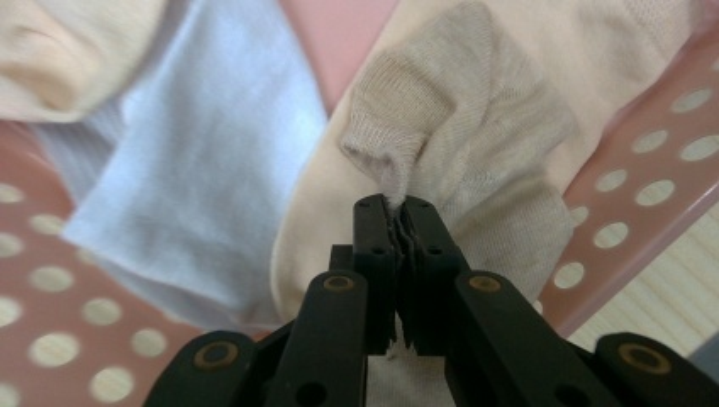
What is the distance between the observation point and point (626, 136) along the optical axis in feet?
0.383

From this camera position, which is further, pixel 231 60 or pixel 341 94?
pixel 341 94

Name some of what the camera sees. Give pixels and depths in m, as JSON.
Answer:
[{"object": "beige sock", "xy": [458, 143], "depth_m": 0.115}, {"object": "pale blue cloth", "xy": [194, 143], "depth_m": 0.102}]

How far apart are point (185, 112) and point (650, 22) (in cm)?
13.9

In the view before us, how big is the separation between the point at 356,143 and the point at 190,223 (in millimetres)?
53

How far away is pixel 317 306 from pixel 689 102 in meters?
0.120

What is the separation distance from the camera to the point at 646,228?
9.1 cm

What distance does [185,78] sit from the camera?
97 mm

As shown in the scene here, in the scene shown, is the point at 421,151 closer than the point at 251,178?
Yes

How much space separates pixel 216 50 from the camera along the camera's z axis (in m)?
0.100

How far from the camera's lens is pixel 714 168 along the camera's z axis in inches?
3.45

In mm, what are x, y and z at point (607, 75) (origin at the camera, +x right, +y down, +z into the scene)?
(81, -42, 119)

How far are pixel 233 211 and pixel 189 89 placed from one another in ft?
0.122

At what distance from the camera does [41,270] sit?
0.098m

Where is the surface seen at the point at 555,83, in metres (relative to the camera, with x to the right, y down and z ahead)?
(0.064, -0.039, 0.120)

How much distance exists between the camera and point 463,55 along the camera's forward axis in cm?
11.3

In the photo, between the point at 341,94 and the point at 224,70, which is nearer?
the point at 224,70

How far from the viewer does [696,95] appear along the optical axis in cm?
10.5
